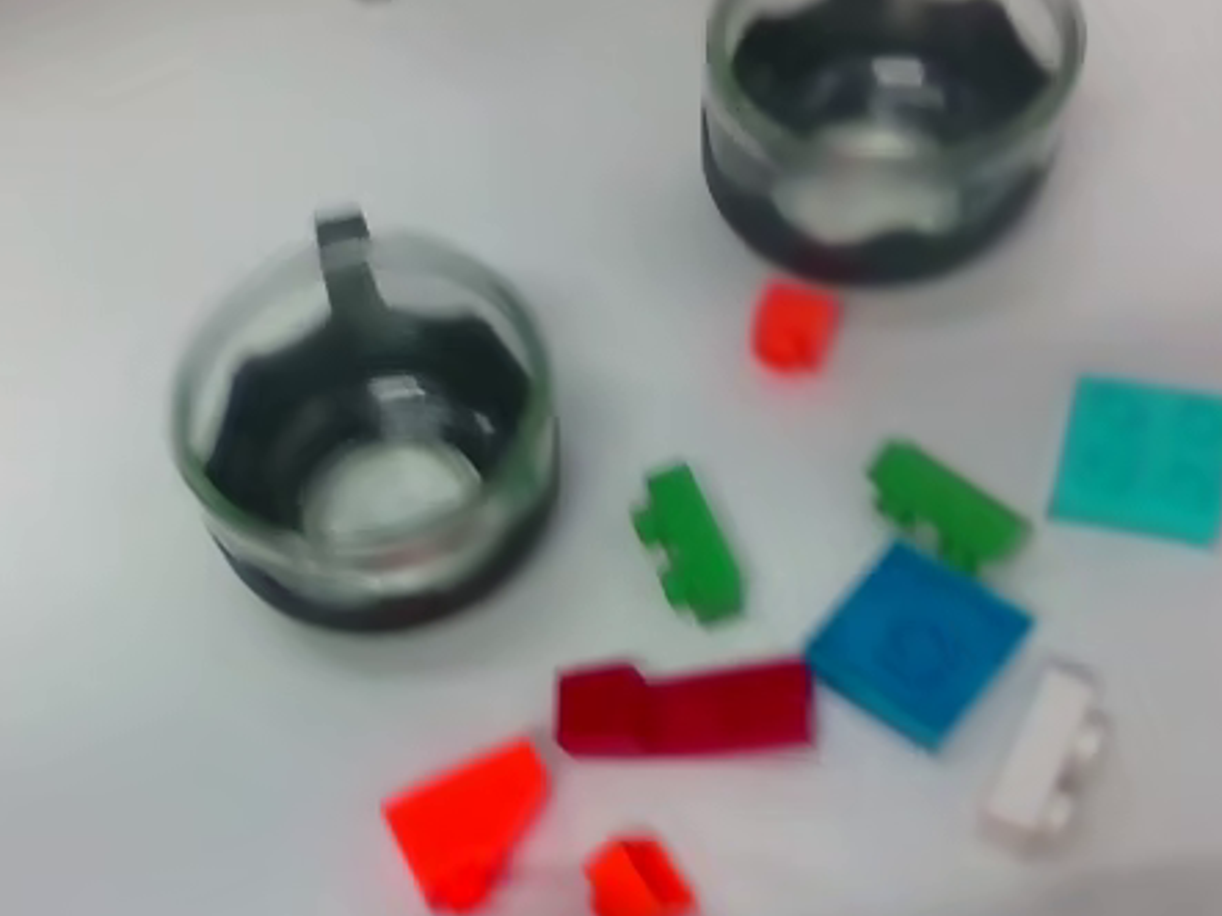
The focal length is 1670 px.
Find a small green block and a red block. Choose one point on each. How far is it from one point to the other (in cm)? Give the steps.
Small green block: pixel (677, 525), depth ≈ 34.1 cm
Red block: pixel (798, 318), depth ≈ 35.7 cm
Offset across the image ≈ 5.3 cm
Depth offset = 35.7 - 34.1 = 1.6 cm
Total distance = √(offset across the image² + depth offset²) = √(5.3² + 1.6²) = 5.5 cm
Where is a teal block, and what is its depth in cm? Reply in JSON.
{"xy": [1148, 456], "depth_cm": 33.5}
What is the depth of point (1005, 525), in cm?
33.1
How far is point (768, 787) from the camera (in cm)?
32.5
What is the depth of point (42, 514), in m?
0.380
